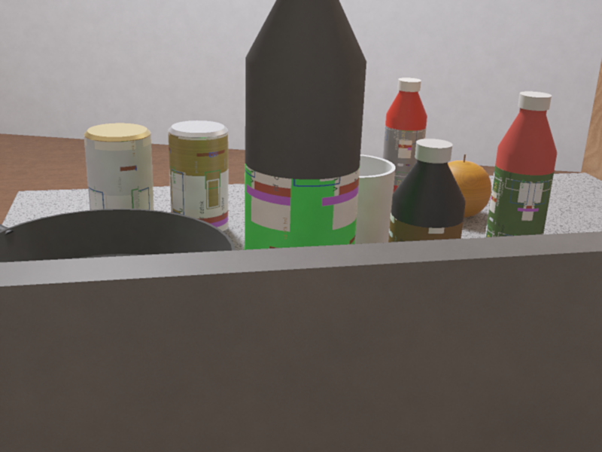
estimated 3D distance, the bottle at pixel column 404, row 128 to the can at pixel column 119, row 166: 374 millimetres
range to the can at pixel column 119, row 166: 782 millimetres
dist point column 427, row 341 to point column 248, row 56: 287 millimetres
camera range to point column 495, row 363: 292 millimetres
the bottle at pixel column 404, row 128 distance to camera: 929 millimetres
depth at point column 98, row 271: 249 millimetres
